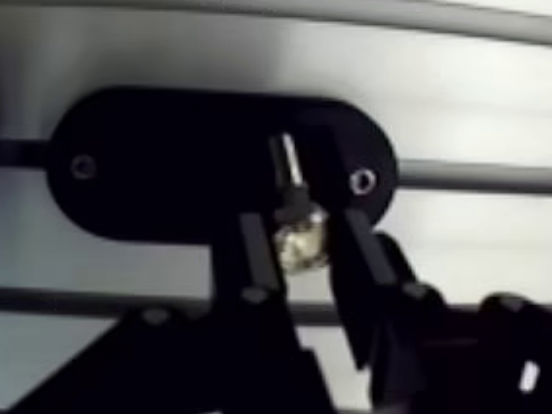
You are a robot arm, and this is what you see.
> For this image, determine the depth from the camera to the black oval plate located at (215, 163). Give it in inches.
8
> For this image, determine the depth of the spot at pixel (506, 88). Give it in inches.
9
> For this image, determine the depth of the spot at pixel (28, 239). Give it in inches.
9
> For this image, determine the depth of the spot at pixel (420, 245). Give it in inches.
10
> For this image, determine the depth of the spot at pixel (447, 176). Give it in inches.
10
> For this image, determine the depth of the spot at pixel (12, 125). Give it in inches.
8
